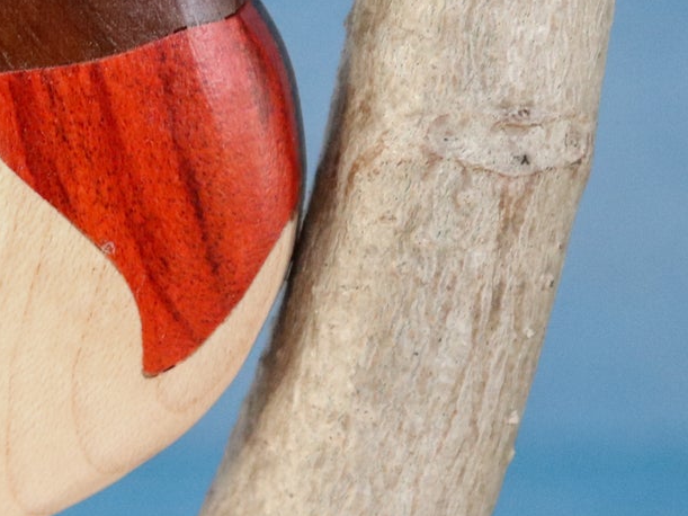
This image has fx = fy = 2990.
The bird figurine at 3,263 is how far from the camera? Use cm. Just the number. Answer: 28.0
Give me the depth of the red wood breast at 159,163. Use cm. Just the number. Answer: 27.4
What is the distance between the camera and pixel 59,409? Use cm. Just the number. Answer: 28.4
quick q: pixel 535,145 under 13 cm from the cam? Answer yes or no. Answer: no
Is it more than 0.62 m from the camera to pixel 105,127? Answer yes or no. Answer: no
